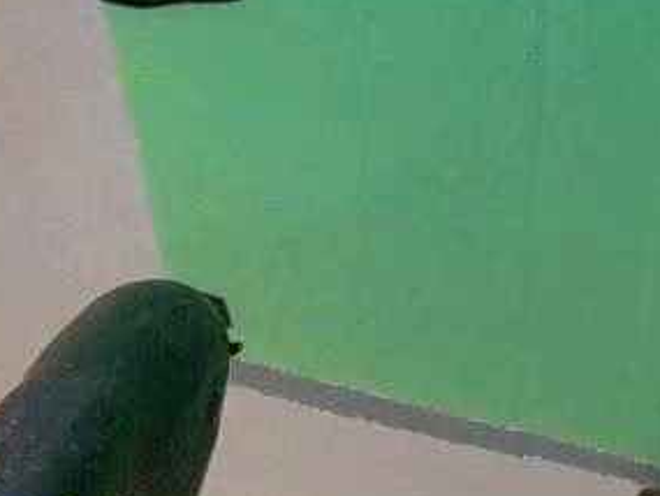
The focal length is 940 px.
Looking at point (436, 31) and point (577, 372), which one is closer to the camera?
point (436, 31)

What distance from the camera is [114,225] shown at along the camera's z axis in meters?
0.44

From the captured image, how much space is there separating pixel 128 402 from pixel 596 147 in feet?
0.82

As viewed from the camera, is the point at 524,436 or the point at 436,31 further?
the point at 524,436

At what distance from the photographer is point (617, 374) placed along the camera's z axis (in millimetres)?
352

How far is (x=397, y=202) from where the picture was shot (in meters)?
0.35

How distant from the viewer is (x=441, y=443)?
0.42 metres

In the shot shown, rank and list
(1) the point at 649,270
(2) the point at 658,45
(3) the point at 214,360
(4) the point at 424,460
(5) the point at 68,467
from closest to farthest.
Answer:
1. (5) the point at 68,467
2. (3) the point at 214,360
3. (2) the point at 658,45
4. (1) the point at 649,270
5. (4) the point at 424,460

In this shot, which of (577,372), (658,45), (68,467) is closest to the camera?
(68,467)

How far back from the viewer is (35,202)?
45.5 cm

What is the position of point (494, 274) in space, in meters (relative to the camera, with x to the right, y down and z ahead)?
(0.063, 0.010, 0.350)

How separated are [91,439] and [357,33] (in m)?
0.26

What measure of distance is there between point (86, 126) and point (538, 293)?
0.665ft

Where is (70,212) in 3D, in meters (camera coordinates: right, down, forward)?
(-0.118, -0.016, 0.447)

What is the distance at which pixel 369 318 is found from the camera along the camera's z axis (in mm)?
395

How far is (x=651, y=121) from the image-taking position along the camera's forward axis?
0.29 metres

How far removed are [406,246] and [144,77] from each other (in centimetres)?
12.0

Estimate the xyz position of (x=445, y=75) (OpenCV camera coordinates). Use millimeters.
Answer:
(39, -58, 312)

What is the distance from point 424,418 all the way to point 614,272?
13.2cm

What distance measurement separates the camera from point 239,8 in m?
0.34

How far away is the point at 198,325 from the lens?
0.10 m
